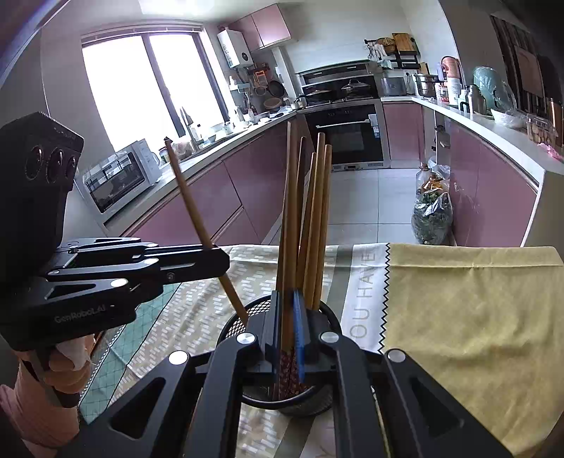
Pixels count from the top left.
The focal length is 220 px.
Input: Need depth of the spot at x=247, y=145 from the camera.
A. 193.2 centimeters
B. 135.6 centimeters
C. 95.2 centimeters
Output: B
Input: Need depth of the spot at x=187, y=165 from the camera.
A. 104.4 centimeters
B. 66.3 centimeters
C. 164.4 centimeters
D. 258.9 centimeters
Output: A
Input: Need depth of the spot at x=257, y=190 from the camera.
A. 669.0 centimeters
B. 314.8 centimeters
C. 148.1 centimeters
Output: C
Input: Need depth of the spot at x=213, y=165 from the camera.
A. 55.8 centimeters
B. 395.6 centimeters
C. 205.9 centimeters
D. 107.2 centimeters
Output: D
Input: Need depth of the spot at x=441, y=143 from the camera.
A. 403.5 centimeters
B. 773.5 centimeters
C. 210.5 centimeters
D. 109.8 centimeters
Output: D
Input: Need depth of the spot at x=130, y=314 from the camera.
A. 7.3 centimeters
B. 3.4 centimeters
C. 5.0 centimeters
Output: A
